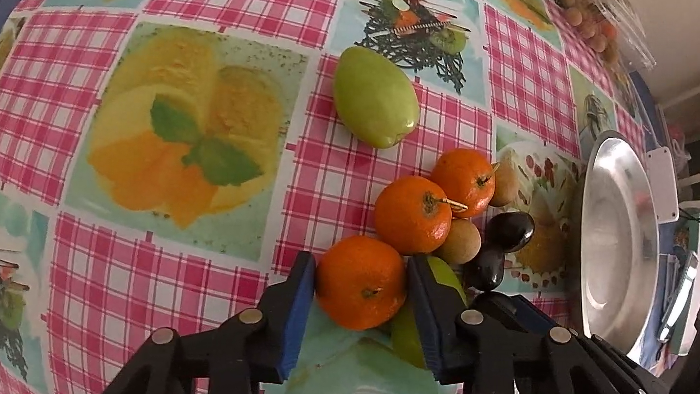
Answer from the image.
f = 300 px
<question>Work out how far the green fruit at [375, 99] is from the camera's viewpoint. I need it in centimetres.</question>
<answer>I'd estimate 13 cm.</answer>
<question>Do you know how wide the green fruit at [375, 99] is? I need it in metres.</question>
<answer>The green fruit at [375, 99]: about 0.05 m.</answer>
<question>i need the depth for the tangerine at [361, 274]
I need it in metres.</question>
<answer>Close to 0.11 m.</answer>
